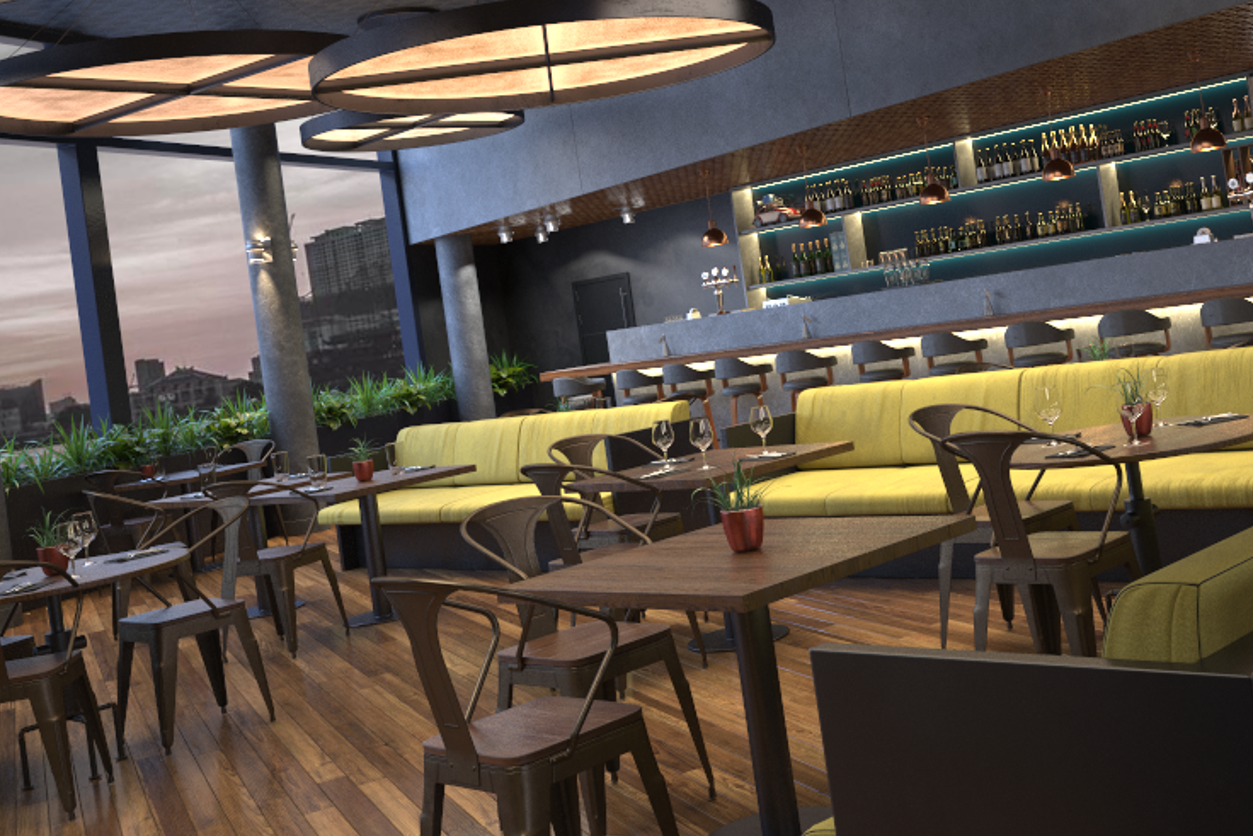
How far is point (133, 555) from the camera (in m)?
6.040
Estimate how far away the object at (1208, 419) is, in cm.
533.7
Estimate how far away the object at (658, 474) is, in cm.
629.6
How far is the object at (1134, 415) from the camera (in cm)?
500.3
